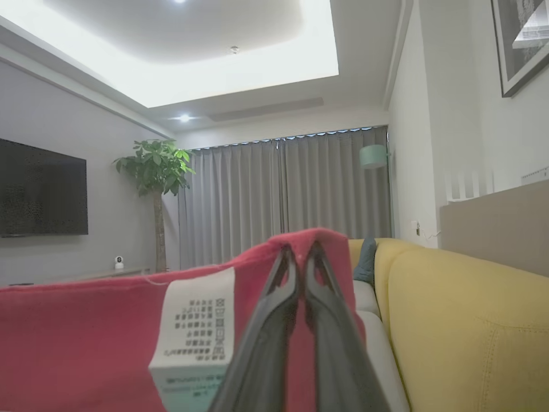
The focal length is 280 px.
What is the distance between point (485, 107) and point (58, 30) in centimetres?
331.3

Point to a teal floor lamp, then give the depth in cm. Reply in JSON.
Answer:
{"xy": [373, 155], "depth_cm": 304.8}

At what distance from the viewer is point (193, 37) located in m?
2.74

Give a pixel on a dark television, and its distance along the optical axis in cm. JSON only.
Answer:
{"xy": [8, 183], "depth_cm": 222.3}

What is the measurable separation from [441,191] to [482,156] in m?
0.30

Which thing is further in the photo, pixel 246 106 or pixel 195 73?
pixel 246 106

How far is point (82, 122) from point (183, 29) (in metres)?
1.39

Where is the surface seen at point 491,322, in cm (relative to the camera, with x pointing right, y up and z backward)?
(31.9, -17.0, -37.0)

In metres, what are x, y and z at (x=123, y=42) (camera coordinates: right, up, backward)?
(-1.380, 1.498, -2.786)

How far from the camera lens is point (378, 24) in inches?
90.71

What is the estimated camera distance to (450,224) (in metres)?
1.33

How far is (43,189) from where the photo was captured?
247.2 cm

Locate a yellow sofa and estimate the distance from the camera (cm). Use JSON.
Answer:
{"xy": [505, 332], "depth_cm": 34.6}

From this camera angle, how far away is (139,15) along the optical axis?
8.077 ft

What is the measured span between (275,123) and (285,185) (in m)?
0.87

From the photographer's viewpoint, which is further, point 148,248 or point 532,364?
point 148,248

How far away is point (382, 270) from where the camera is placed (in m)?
1.59

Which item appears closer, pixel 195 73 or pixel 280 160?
pixel 195 73

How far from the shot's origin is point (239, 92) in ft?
11.08

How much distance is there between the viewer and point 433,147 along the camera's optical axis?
63.66 inches
